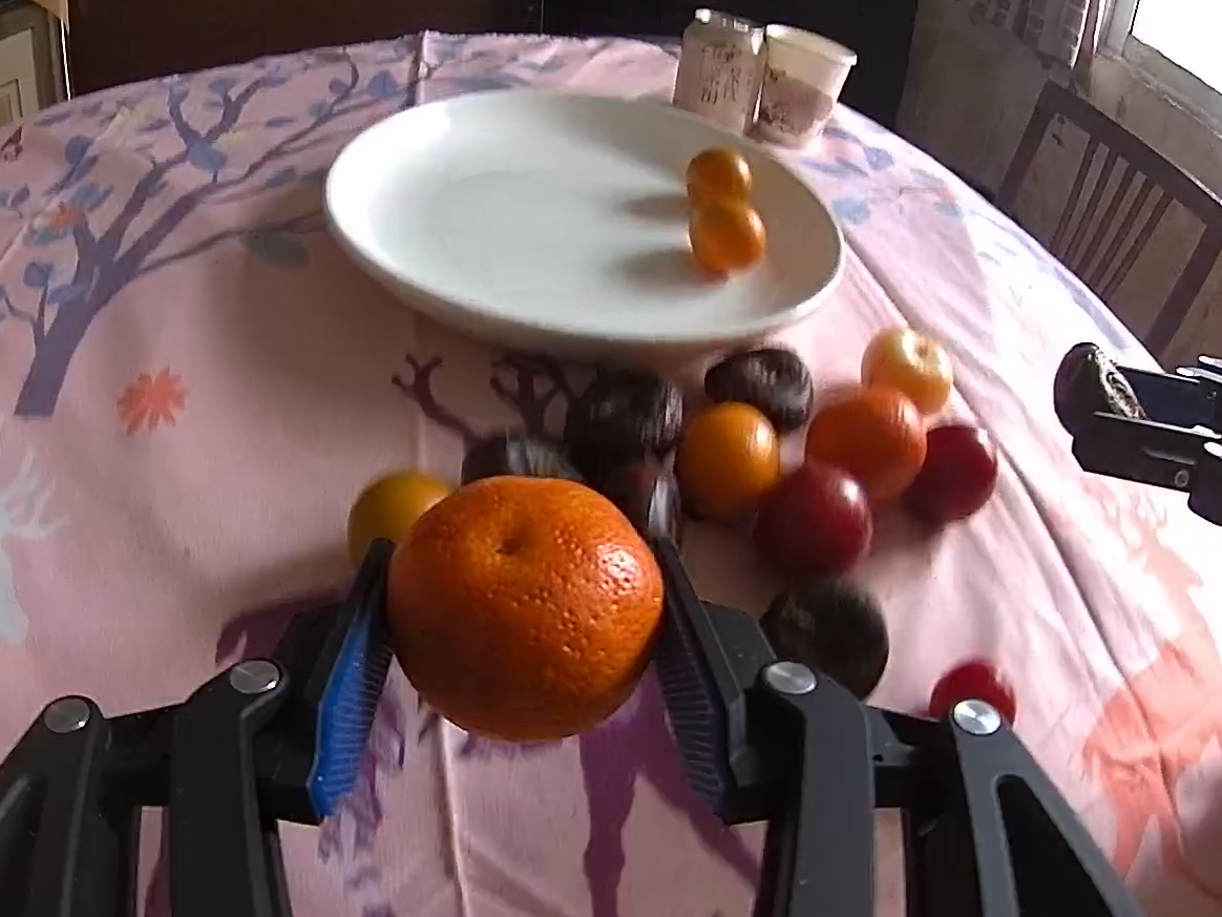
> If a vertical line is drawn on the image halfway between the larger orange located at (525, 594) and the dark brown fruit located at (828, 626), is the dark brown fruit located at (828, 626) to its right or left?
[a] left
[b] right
b
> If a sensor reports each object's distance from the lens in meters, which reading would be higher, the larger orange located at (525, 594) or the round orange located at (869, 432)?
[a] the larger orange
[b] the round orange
b
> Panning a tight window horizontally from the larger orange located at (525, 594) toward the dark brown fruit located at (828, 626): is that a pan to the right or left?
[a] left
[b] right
b
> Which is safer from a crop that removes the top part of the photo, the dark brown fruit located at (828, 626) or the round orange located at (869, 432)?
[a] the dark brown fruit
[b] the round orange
a
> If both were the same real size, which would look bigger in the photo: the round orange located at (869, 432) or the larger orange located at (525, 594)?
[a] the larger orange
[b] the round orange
a
